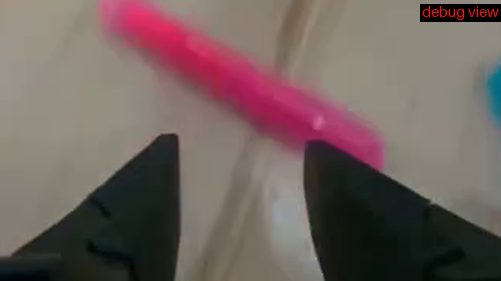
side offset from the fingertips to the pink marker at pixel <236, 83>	0.1 cm to the left
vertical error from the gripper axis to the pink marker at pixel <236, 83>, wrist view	0.5 cm up
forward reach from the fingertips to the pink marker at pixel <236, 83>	3.3 cm
